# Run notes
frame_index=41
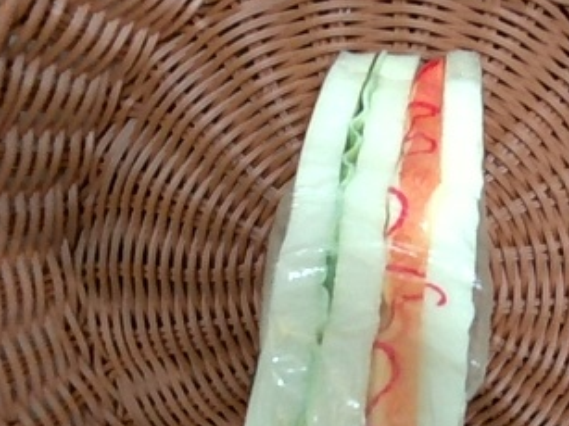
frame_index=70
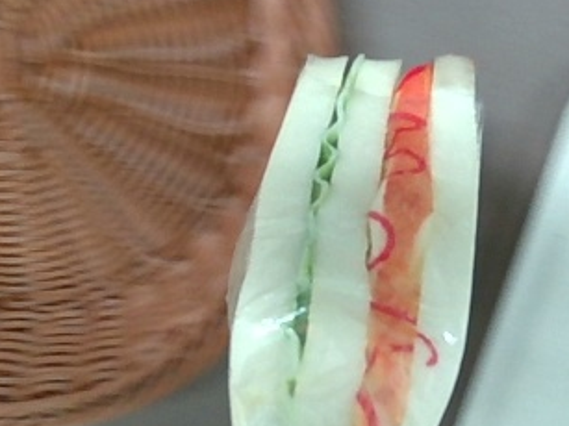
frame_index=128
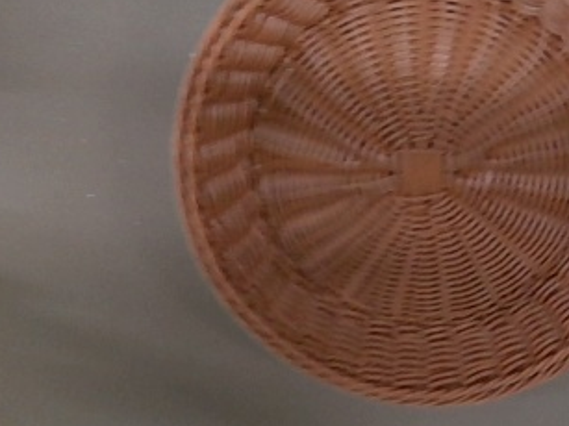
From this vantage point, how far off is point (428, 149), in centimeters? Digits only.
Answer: 44.0
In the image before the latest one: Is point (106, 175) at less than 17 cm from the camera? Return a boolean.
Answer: False
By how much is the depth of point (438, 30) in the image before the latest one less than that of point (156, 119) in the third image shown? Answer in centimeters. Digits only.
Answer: 20.7
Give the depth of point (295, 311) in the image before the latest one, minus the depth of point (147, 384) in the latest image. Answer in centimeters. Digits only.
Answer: -42.4
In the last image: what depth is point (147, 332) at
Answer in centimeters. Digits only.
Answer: 54.7
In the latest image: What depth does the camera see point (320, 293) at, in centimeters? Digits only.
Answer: 48.7
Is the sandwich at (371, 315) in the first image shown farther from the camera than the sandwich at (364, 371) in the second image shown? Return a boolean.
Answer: True
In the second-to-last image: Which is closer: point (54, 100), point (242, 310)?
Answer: point (242, 310)
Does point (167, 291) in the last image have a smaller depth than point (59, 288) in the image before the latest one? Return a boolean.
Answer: False
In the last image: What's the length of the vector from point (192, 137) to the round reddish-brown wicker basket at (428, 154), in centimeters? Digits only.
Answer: 14.2
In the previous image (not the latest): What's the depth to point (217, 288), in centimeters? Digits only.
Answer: 28.4
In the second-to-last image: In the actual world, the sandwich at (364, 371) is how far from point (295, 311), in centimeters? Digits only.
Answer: 1.8
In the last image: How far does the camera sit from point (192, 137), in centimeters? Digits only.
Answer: 42.9
